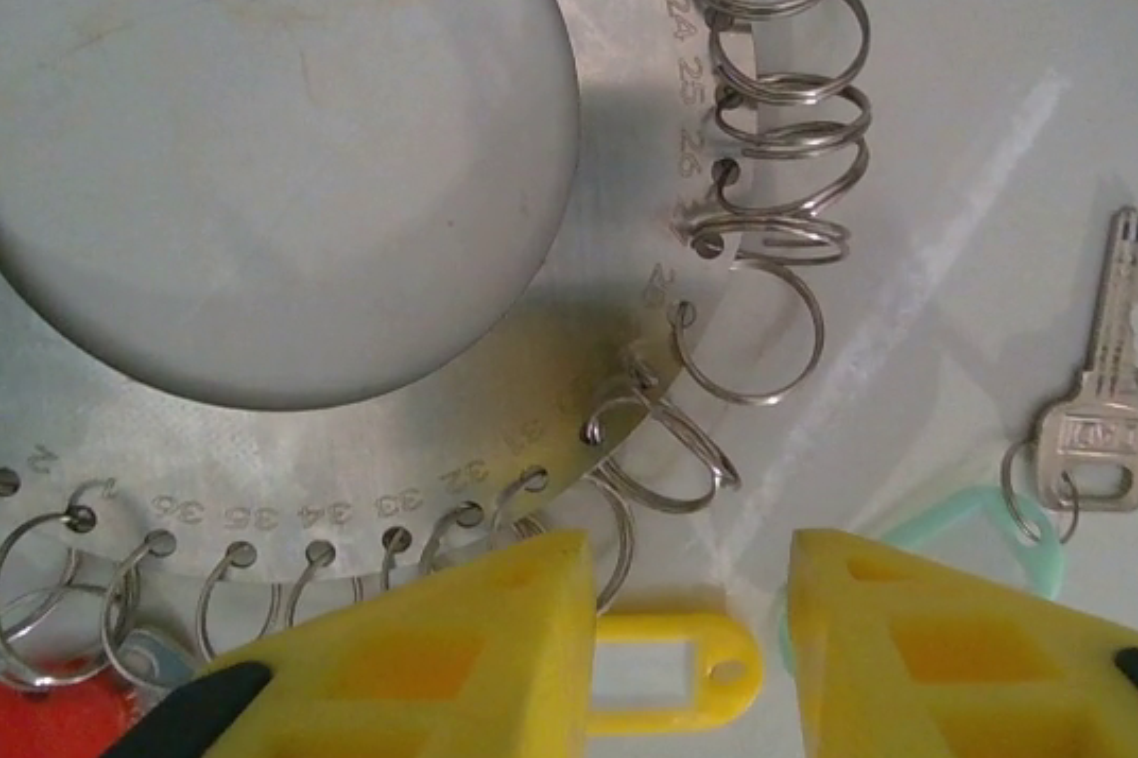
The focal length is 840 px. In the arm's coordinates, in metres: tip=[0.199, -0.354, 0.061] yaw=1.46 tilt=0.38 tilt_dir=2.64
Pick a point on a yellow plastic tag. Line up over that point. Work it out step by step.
Yellow plastic tag: at (674, 680)
Where the gripper would land: (653, 452)
Gap right in the image ≈ 0.004 m
Gap up in the image ≈ -0.041 m
Image right, in the arm's axes = (cos(yaw), sin(yaw)) = (cos(1.46), sin(1.46)) = (0.111, 0.994)
Image up, in the arm's axes = (-sin(yaw), cos(yaw)) = (-0.994, 0.111)
Move = gap right × image right + gap up × image up = 0.004 × (0.111, 0.994) + (-0.041) × (-0.994, 0.111) = (0.041, -0.001) m
New position = tip + move = (0.199, -0.354) + (0.041, -0.001) = (0.240, -0.355) m
Distance to move = √(0.041² + (-0.001)²) = 0.041 m
Already lined up (within 0.02 m)? 0.041 ≥ 0.02, so no
